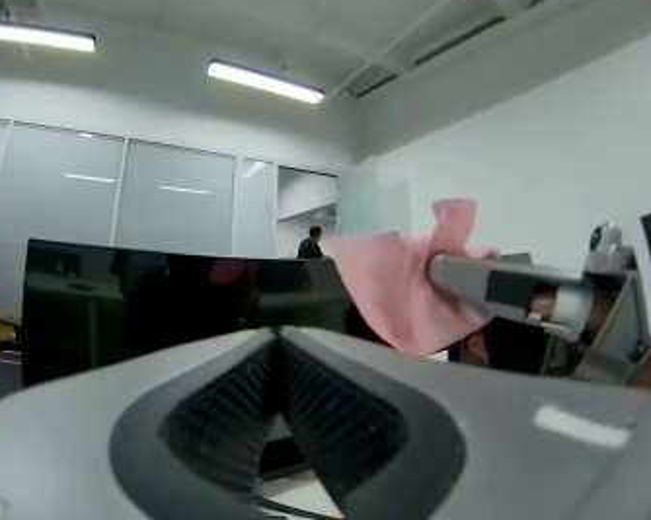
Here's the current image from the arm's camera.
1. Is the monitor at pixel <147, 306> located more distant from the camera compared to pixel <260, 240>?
no
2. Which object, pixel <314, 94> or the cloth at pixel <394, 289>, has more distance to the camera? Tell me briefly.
Pixel <314, 94>.
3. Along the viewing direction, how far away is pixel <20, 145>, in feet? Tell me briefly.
5.3 ft, roughly.
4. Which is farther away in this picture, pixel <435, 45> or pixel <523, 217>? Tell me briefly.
Pixel <435, 45> is deeper.
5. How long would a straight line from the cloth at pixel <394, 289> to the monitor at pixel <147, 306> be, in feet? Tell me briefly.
Roughly 1.0 ft in a straight line.
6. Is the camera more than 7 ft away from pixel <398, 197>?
yes
